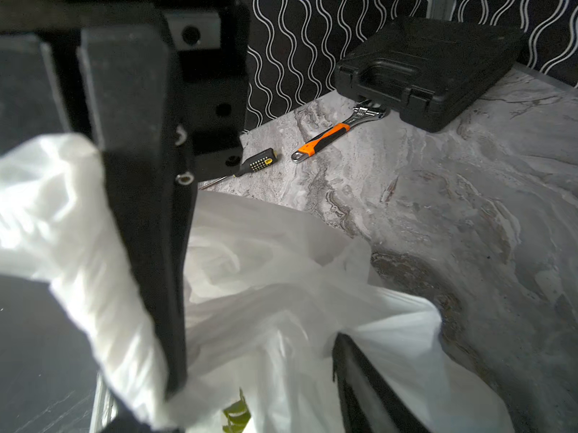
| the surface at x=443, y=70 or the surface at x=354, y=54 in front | the surface at x=443, y=70 |
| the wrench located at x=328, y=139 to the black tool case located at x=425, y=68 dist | 18.2 cm |
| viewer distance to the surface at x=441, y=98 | 37.6 cm |
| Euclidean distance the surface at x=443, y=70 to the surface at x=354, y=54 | 17.0 cm |
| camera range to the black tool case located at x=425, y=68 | 41.4 cm |
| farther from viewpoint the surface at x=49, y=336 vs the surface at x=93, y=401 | the surface at x=49, y=336 |
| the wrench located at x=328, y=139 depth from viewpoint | 46.2 cm |
